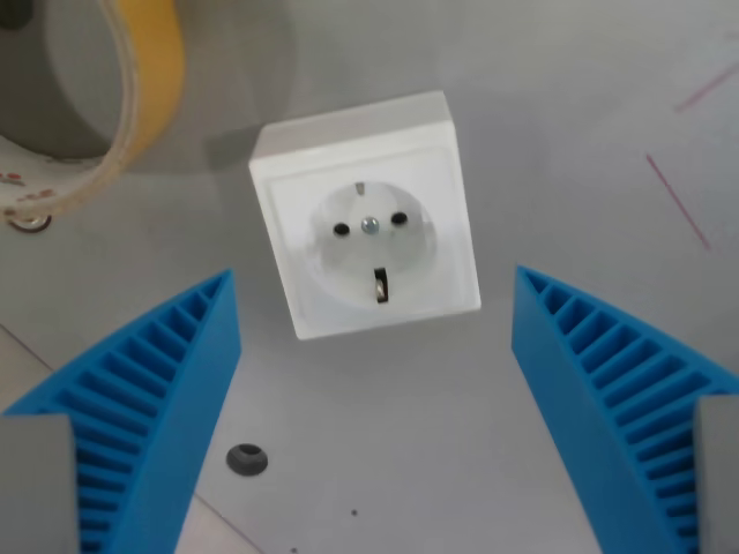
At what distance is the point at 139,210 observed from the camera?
10.14 inches

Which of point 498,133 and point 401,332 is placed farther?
point 401,332

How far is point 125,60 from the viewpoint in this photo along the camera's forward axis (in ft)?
0.601

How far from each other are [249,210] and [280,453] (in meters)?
0.111

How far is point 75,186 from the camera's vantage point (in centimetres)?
20.5

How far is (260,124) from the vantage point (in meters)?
0.244

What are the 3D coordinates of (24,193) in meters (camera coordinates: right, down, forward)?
(-0.106, -0.028, 0.213)

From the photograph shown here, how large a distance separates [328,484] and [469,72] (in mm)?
185

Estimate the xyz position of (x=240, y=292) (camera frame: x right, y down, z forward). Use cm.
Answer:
(-5.2, 0.3, 27.2)

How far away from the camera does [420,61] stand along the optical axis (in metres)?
0.235

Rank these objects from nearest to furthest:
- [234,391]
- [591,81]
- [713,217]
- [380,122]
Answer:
[380,122] → [591,81] → [713,217] → [234,391]

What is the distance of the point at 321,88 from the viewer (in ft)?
0.783

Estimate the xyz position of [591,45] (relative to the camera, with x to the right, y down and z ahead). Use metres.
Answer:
(0.072, -0.079, 0.233)

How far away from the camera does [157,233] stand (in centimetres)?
26.1

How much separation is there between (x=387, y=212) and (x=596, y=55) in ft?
0.290

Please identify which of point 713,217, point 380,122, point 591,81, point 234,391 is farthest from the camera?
point 234,391

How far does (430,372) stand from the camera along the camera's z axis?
28.7 cm

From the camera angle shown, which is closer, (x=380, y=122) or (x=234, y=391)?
(x=380, y=122)

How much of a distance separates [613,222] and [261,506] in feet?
0.640

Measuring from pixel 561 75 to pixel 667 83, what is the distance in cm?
3.6

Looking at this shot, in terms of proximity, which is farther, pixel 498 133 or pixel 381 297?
pixel 498 133

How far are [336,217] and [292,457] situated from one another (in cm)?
13.0

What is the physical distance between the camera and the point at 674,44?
233 millimetres
